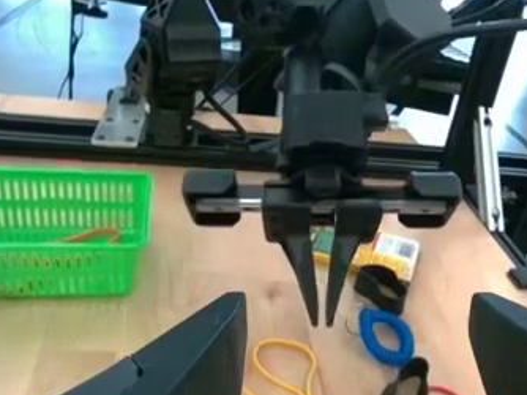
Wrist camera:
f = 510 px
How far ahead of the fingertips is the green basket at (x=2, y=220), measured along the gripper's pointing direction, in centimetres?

31.4 cm.

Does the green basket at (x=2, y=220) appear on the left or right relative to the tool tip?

Left.

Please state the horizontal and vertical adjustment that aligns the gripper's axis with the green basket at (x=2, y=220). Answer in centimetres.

Left by 28.0 cm, then down by 9.4 cm.

